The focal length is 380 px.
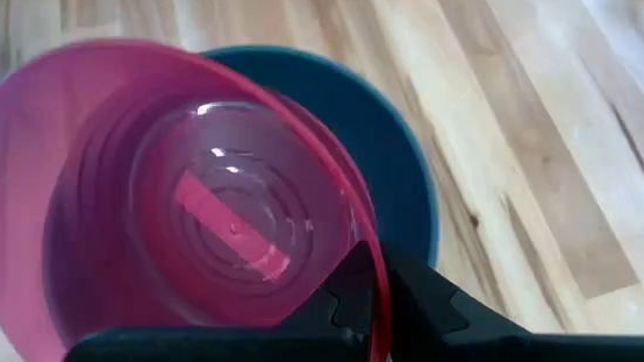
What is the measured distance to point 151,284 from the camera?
0.137 m

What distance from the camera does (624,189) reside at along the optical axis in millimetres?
263

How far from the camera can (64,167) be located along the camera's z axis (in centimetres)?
12.6

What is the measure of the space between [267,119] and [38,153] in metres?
0.073

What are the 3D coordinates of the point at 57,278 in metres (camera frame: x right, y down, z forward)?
(-0.089, 0.033, 0.129)

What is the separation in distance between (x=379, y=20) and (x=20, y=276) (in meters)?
0.293

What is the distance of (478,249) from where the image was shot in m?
0.245

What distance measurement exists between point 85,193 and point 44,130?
23mm

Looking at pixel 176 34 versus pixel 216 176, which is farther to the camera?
pixel 176 34

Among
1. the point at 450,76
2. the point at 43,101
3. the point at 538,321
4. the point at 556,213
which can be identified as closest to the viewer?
the point at 43,101

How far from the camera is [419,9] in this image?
323 millimetres

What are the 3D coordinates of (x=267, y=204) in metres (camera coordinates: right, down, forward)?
(-0.018, 0.008, 0.129)

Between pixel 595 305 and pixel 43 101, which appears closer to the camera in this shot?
pixel 43 101

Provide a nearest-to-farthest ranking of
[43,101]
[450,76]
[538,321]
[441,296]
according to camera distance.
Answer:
[441,296] → [43,101] → [538,321] → [450,76]

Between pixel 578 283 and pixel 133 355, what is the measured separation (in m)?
0.281

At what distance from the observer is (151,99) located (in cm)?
11.9

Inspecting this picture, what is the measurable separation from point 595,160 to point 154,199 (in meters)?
0.300

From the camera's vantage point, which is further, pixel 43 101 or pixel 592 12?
pixel 592 12

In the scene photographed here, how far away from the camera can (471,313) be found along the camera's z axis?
0.062 metres

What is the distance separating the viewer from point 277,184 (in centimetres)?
12.7

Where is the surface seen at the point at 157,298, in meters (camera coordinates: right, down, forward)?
(-0.059, 0.042, 0.137)

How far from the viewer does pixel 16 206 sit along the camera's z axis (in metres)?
0.125

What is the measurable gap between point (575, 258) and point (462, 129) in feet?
0.389
